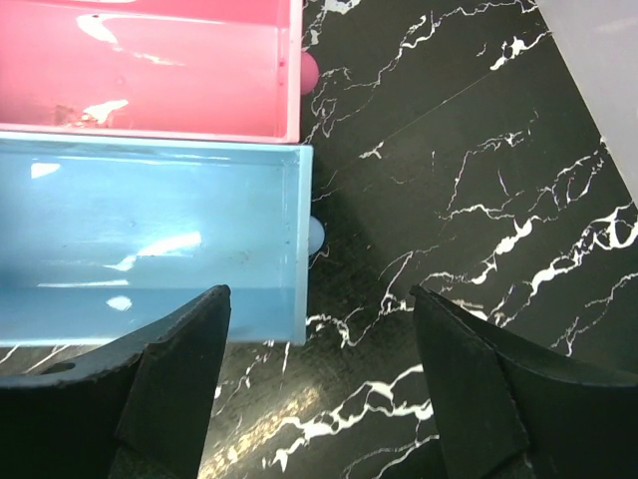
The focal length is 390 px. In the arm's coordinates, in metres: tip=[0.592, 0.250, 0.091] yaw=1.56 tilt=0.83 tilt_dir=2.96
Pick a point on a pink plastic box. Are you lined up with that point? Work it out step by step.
Pink plastic box: at (160, 69)
Going straight down, the gripper lands at: (296, 271)
Gap right in the picture ~ -0.069 m
Gap up in the picture ~ 0.106 m
Picture right, in the arm's axes = (cos(yaw), sin(yaw)) = (cos(1.56), sin(1.56)) = (0.011, 1.000)
Picture up, in the arm's axes = (-sin(yaw), cos(yaw)) = (-1.000, 0.011)
Move = gap right * picture right + gap up * picture up = -0.069 * (0.011, 1.000) + 0.106 * (-1.000, 0.011) = (-0.107, -0.068) m
Goal = tip + move = (0.592, 0.250) + (-0.107, -0.068) = (0.485, 0.182) m
Length of the move = sqrt((-0.107)**2 + (-0.068)**2) = 0.127 m
Lined up (within 0.02 m)? 0.127 >= 0.02, so no
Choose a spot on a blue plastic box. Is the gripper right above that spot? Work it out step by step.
Blue plastic box: at (121, 229)
Going straight down, the gripper lands at: (296, 271)
Gap right in the picture ~ -0.092 m
Gap up in the picture ~ 0.025 m
Picture right, in the arm's axes = (cos(yaw), sin(yaw)) = (cos(1.56), sin(1.56)) = (0.011, 1.000)
Picture up, in the arm's axes = (-sin(yaw), cos(yaw)) = (-1.000, 0.011)
Move = gap right * picture right + gap up * picture up = -0.092 * (0.011, 1.000) + 0.025 * (-1.000, 0.011) = (-0.026, -0.092) m
Goal = tip + move = (0.592, 0.250) + (-0.026, -0.092) = (0.566, 0.158) m
Length of the move = sqrt((-0.026)**2 + (-0.092)**2) = 0.096 m
Lined up (within 0.02 m)? 0.096 >= 0.02, so no
